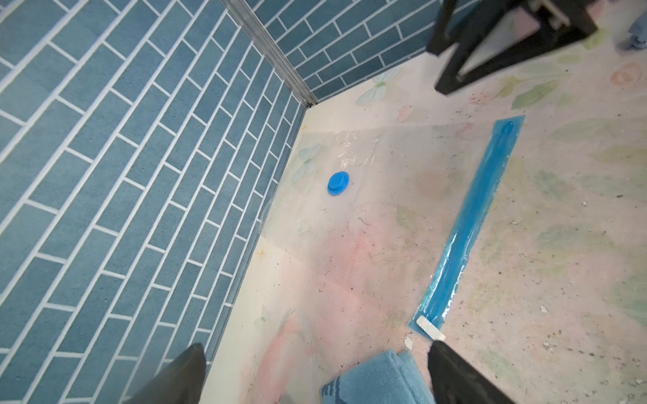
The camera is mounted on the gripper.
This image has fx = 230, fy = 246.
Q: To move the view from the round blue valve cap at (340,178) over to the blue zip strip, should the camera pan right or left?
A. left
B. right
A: B. right
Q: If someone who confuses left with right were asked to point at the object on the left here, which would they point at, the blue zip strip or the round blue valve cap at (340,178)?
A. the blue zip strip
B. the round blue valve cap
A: A. the blue zip strip
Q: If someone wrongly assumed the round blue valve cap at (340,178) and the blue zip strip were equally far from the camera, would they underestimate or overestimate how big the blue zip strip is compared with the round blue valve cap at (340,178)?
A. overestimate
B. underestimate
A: A. overestimate
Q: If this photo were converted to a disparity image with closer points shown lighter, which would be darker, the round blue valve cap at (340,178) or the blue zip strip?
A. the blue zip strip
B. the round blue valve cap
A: B. the round blue valve cap
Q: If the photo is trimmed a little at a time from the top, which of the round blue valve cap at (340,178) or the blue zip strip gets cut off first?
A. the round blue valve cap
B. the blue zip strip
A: A. the round blue valve cap
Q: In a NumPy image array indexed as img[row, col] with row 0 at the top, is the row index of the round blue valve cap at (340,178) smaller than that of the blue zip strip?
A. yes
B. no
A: A. yes
